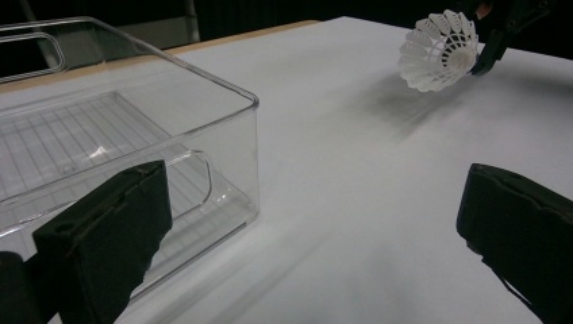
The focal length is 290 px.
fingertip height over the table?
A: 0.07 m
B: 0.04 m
A: 0.07 m
